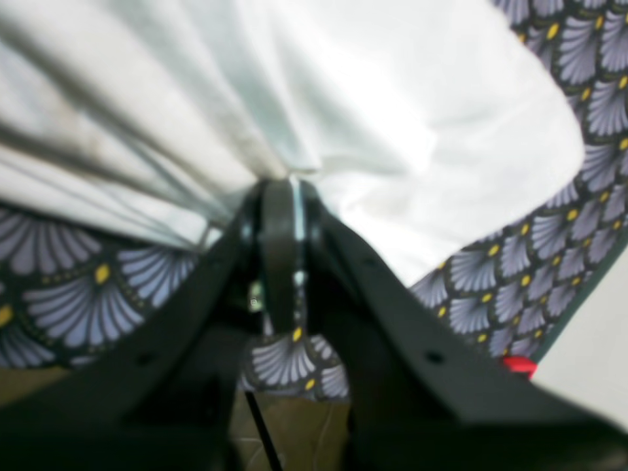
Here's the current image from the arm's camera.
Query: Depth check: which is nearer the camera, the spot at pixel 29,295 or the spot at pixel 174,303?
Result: spot at pixel 174,303
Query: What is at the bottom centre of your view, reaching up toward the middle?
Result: Your black gripper
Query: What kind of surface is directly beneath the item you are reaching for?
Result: A dark cloth or mat with a purple-grey fan pattern and yellow dots
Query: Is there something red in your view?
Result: Yes, near the lower right.
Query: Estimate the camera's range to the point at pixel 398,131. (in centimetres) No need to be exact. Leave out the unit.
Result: 12
